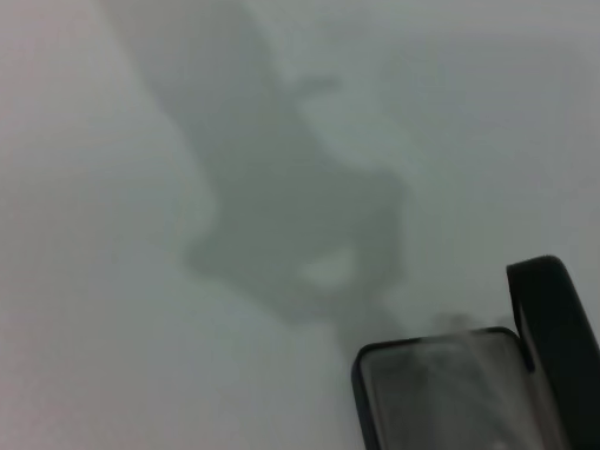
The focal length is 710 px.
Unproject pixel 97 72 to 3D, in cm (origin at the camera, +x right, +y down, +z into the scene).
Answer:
(-9.8, -7.4, 35.4)

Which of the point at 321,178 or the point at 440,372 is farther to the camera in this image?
the point at 321,178

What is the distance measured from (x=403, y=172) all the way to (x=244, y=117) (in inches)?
3.24

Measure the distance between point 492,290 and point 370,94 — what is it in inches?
4.78

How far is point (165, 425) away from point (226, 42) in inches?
7.96

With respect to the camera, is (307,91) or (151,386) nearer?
(151,386)

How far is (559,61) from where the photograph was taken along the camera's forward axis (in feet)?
1.327

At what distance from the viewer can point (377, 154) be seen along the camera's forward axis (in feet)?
1.152

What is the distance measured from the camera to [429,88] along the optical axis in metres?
0.380

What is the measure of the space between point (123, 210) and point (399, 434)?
15.0 centimetres

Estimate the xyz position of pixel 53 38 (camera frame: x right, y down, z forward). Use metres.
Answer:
(-0.121, -0.092, 0.362)

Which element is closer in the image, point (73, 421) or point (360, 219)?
point (73, 421)

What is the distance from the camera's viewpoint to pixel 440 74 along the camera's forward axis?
386 millimetres

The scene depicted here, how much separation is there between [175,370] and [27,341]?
5.7 cm

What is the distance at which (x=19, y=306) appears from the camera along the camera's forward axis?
0.931ft

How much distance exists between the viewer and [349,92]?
0.370 m

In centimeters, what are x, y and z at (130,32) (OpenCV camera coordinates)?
(-8.6, -9.8, 37.1)

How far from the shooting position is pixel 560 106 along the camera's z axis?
0.386 m

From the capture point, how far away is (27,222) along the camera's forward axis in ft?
0.997

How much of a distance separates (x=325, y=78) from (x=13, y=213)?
0.544 ft

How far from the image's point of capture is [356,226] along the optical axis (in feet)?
1.070
